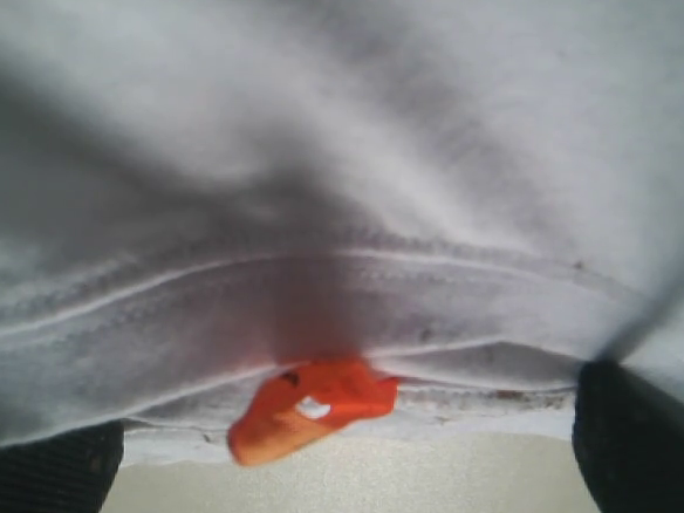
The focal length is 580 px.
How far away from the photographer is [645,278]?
8.9cm

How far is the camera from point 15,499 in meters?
0.07

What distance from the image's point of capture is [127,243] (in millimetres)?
79

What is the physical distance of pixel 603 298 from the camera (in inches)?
3.60

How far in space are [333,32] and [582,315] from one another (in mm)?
61

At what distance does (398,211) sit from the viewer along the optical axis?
3.14 inches

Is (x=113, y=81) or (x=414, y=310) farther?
(x=414, y=310)

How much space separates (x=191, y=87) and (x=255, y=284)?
32 mm

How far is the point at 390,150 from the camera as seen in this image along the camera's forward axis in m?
0.07

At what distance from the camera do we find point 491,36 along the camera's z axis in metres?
0.06

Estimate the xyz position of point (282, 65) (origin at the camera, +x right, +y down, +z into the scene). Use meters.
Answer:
(-0.007, -0.021, 0.063)

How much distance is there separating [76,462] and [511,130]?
0.246 feet

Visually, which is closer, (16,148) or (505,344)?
(16,148)

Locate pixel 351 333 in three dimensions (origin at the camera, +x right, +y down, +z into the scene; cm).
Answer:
(0.2, 1.2, 9.2)

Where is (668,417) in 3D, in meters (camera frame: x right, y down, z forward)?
(0.047, 0.023, 0.085)

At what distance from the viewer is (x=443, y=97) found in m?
0.07

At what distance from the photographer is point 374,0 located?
5.5 cm

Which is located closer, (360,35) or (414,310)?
(360,35)
